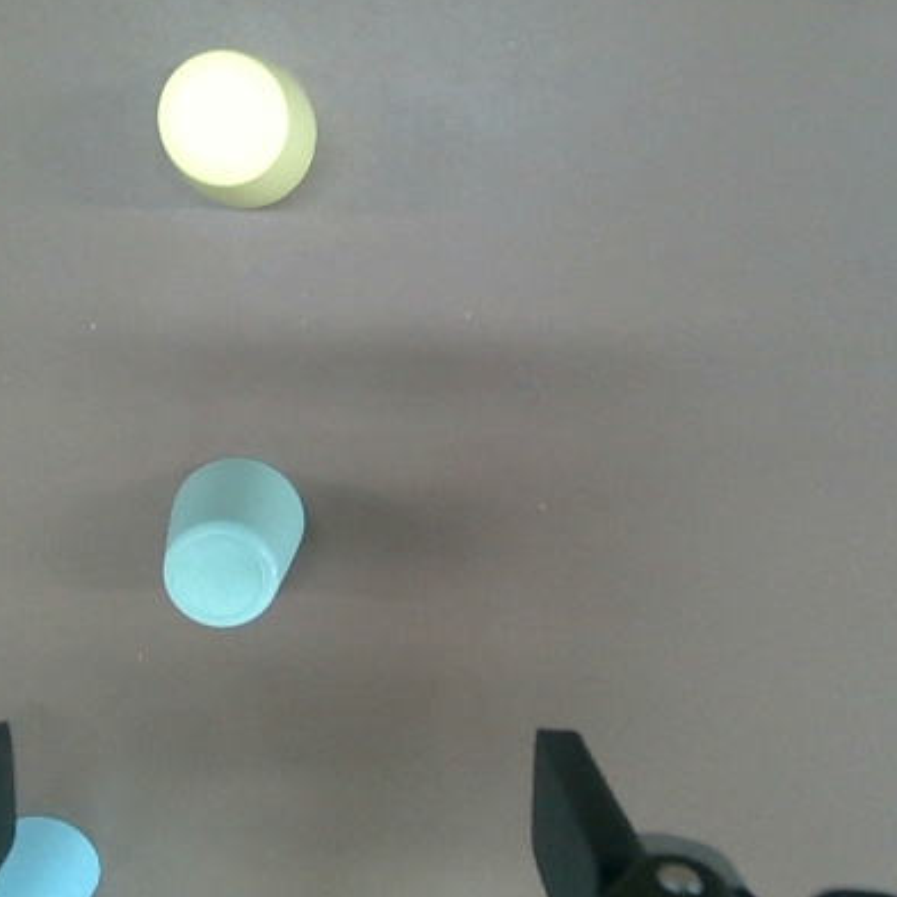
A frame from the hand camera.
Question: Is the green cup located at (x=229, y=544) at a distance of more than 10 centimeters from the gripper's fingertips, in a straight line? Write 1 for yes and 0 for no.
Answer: 1

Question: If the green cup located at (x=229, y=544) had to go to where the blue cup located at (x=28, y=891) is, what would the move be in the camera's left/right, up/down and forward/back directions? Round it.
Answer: 13 centimeters left, 22 centimeters down, 9 centimeters forward

